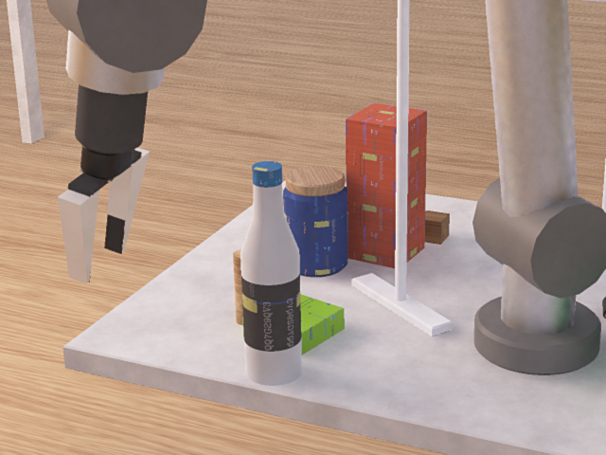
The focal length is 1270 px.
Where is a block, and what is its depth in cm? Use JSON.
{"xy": [436, 227], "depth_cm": 164.3}
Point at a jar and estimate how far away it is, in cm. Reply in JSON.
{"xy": [317, 218], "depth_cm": 152.9}
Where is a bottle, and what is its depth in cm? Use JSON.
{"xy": [271, 285], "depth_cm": 127.6}
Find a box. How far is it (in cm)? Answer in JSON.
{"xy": [380, 183], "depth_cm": 155.2}
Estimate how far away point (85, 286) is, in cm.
306.3
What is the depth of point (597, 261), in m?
1.306
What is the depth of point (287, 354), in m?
1.310
